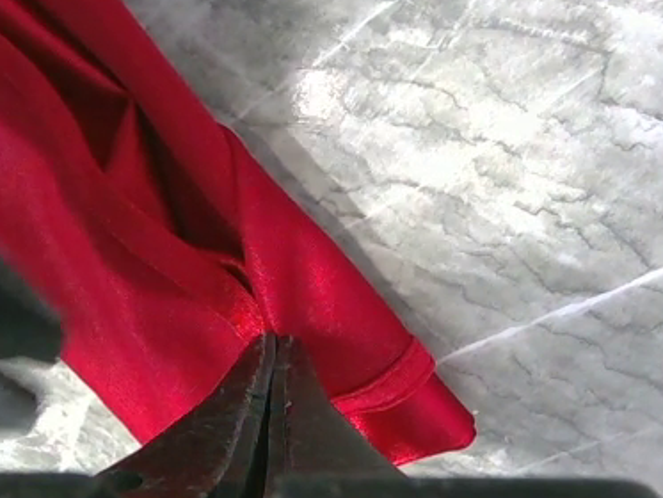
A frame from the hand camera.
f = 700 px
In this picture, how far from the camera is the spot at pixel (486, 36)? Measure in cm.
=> Approx. 13.8 cm
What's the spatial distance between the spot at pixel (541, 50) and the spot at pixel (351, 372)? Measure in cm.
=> Approx. 7.6 cm
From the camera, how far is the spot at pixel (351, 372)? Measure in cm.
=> Approx. 15.4 cm
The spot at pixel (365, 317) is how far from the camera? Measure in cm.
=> Approx. 15.4 cm
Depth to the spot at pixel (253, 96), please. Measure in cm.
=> Approx. 15.6 cm
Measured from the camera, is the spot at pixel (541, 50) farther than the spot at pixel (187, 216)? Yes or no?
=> No
